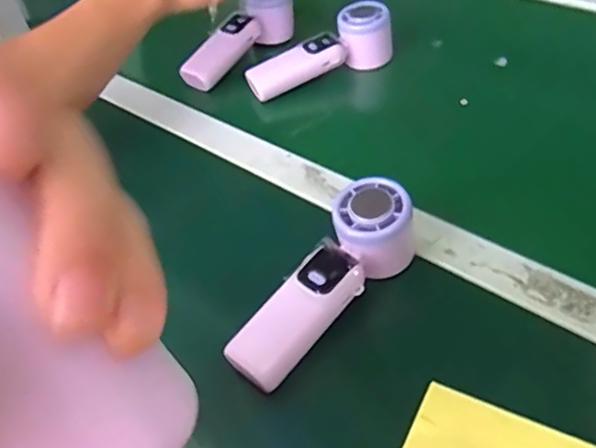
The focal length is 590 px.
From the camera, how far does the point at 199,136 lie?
2.001 feet

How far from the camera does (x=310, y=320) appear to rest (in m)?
0.387

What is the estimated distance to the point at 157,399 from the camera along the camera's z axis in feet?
0.415

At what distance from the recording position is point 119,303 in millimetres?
114

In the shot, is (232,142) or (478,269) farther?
(232,142)

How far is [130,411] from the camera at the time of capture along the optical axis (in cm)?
12.3

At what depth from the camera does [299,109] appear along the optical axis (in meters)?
0.656

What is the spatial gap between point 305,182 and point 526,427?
27.9 centimetres

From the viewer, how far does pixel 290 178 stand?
0.540m

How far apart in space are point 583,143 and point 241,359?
41.5 centimetres

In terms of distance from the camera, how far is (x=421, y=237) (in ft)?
1.483

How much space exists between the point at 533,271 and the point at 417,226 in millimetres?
90

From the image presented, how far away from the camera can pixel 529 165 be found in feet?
1.936

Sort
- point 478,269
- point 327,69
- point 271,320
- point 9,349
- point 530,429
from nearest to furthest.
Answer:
point 9,349 < point 530,429 < point 271,320 < point 478,269 < point 327,69

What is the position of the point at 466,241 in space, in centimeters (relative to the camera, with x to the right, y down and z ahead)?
(12.9, 1.3, 44.7)

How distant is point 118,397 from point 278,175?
0.429m

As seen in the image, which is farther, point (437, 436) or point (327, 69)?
point (327, 69)

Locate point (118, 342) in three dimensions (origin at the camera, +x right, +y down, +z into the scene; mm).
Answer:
(-35, 23, 116)

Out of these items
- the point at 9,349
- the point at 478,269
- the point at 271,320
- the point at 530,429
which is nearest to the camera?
the point at 9,349

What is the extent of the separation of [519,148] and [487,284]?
234mm

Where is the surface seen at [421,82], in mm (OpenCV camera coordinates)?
(137, -155, 641)

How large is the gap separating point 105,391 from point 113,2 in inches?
19.77

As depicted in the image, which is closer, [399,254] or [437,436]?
[437,436]
